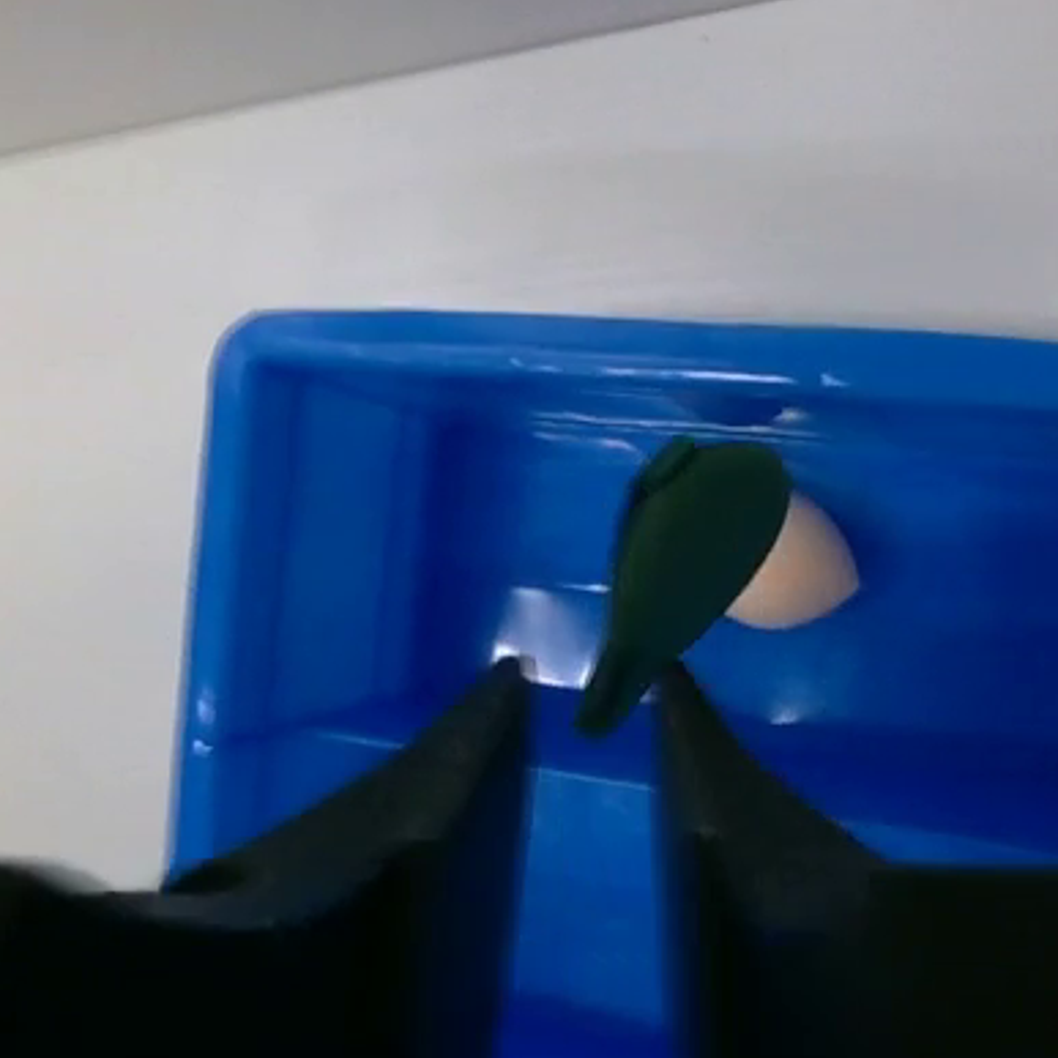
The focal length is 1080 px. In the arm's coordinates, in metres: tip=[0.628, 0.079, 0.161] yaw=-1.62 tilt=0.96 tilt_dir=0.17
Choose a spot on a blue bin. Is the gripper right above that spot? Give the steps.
Blue bin: pixel (252, 580)
Going straight down, the gripper lands at: (767, 647)
Error right in the picture ~ -0.098 m
Error up in the picture ~ 0.015 m
Picture right, in the arm's axes = (cos(yaw), sin(yaw)) = (cos(-1.62), sin(-1.62)) = (-0.049, -0.999)
Picture up, in the arm's axes = (-sin(yaw), cos(yaw)) = (0.999, -0.049)
Move = error right * picture right + error up * picture up = -0.098 * (-0.049, -0.999) + 0.015 * (0.999, -0.049) = (0.020, 0.097) m
Goal = tip + move = (0.628, 0.079) + (0.020, 0.097) = (0.648, 0.176) m
Distance to move = sqrt(0.020**2 + 0.097**2) = 0.099 m
Lined up (within 0.02 m)? 0.099 >= 0.02, so no
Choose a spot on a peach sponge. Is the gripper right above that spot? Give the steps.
Peach sponge: pixel (805, 575)
Going straight down, the gripper lands at: (767, 647)
Error right in the picture ~ 0.014 m
Error up in the picture ~ 0.017 m
Picture right, in the arm's axes = (cos(yaw), sin(yaw)) = (cos(-1.62), sin(-1.62)) = (-0.049, -0.999)
Picture up, in the arm's axes = (-sin(yaw), cos(yaw)) = (0.999, -0.049)
Move = error right * picture right + error up * picture up = 0.014 * (-0.049, -0.999) + 0.017 * (0.999, -0.049) = (0.016, -0.015) m
Goal = tip + move = (0.628, 0.079) + (0.016, -0.015) = (0.644, 0.064) m
Distance to move = sqrt(0.016**2 + (-0.015)**2) = 0.022 m
Lined up (within 0.02 m)? 0.022 >= 0.02, so no
